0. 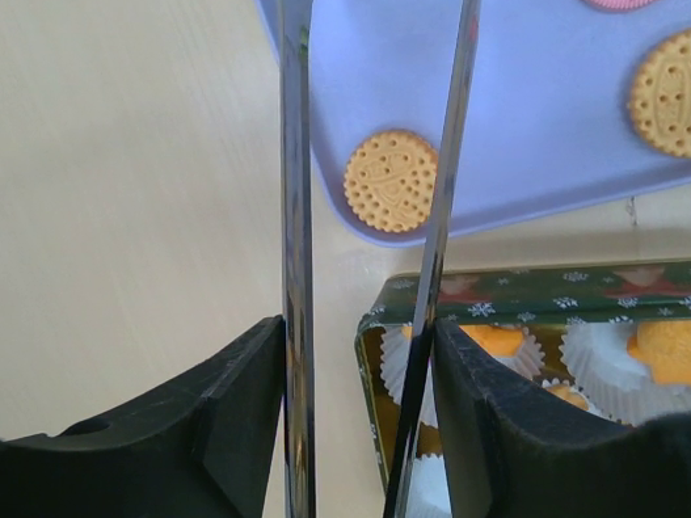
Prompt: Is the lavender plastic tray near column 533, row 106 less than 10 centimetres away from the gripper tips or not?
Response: no

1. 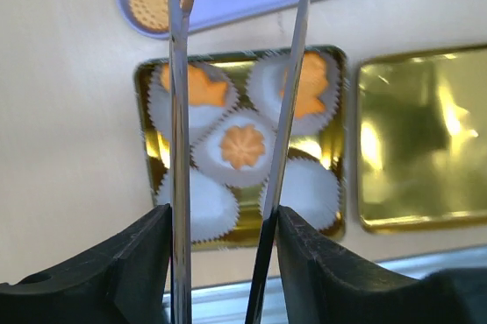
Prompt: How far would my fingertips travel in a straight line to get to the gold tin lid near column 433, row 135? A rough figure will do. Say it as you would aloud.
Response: twenty-seven centimetres

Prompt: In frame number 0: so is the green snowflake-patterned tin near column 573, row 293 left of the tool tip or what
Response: no

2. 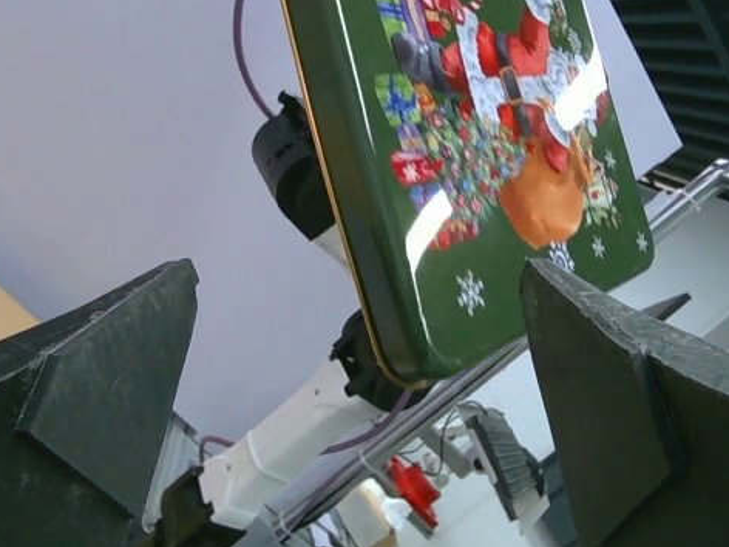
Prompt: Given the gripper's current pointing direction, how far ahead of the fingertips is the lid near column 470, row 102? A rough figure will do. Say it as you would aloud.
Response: seven centimetres

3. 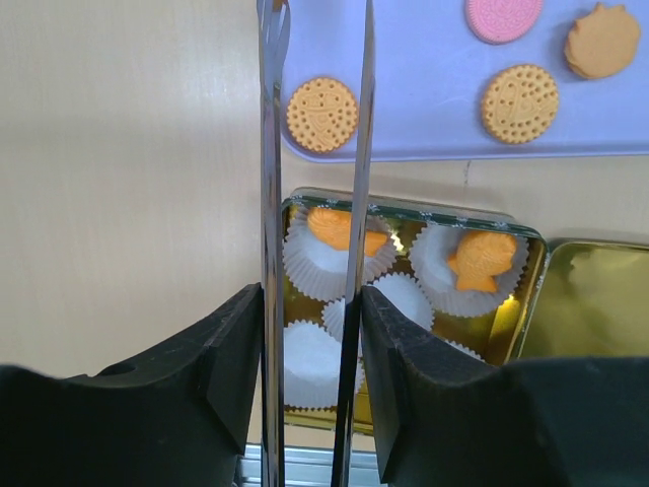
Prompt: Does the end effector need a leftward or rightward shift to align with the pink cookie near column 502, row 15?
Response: right

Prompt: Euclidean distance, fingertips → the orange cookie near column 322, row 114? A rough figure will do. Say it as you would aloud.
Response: fifteen centimetres

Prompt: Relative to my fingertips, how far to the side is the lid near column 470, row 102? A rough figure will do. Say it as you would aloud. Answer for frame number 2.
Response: right: four centimetres

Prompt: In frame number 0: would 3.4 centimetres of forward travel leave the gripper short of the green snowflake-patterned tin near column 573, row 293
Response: yes

